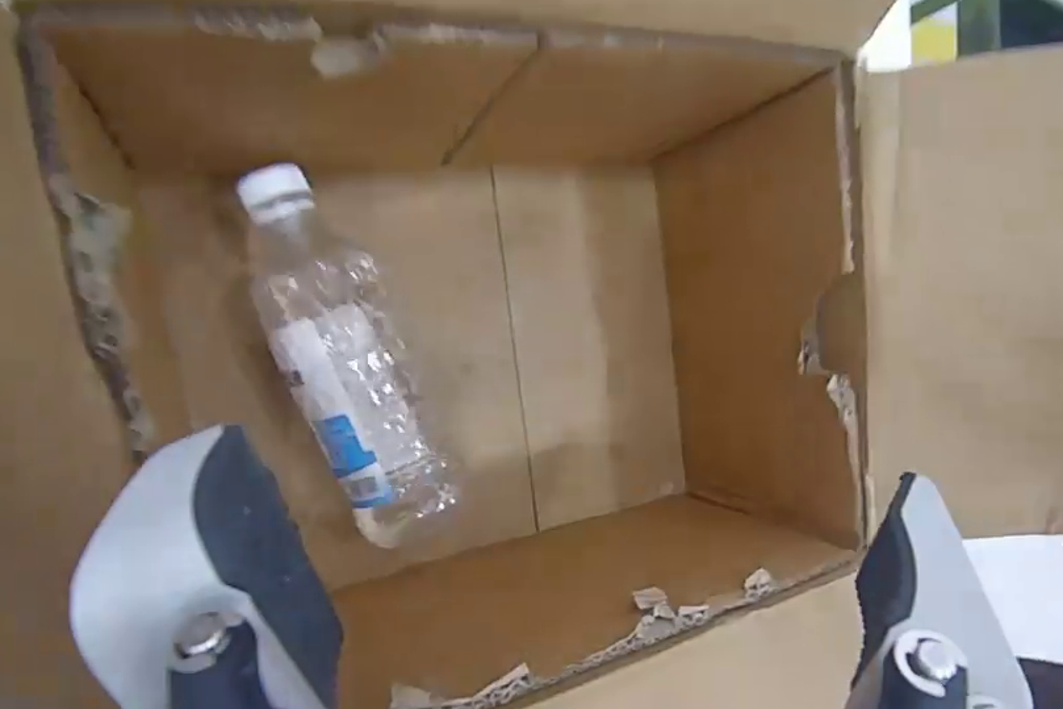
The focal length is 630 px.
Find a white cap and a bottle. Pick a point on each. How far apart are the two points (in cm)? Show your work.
White cap: at (273, 190), depth ≈ 28.3 cm
Bottle: at (338, 354), depth ≈ 28.8 cm
Difference in the image plane ≈ 8.1 cm
Depth difference = 28.8 - 28.3 = 0.5 cm
Straight-line distance = √(difference in the image plane² + depth difference²) = √(8.1² + 0.5²) = 8.1 cm
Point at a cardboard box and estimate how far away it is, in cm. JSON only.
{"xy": [624, 184], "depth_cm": 40.4}
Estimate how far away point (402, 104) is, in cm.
25.1
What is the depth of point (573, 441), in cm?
41.1
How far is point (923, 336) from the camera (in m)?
0.301
